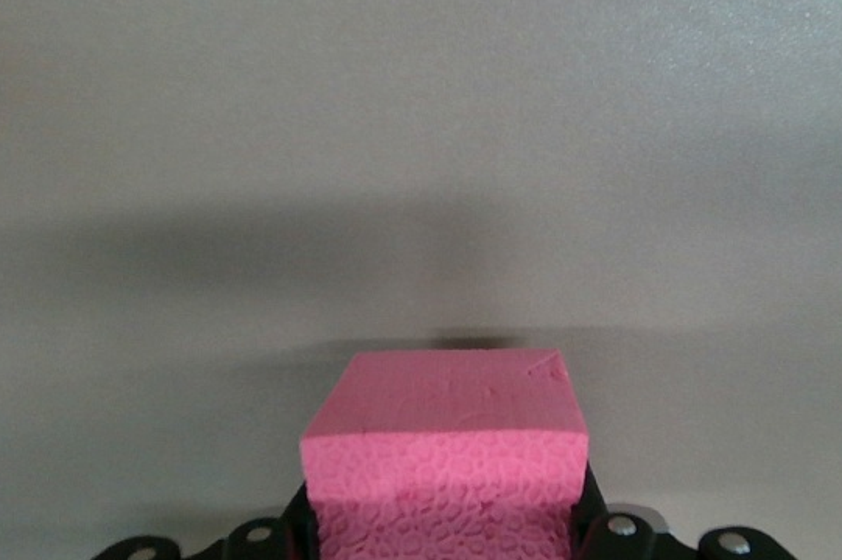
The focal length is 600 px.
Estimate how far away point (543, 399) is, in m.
0.141
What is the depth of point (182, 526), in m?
0.225
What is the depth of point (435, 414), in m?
0.130
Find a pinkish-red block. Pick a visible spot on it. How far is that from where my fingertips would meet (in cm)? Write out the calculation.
Where the fingertips would meet: at (454, 470), depth ≈ 16.4 cm
Pinkish-red block: at (444, 458), depth ≈ 12.1 cm
Ahead = object depth − fingertip depth = 12.1 − 16.4 = -4.3 cm
Right of the fingertips ≈ 0.1 cm
Down from the fingertips ≈ -1.8 cm
Total distance = √(ahead² + right² + down²) = √((-4.3)² + 0.1² + (-1.8)²) = 4.7 cm
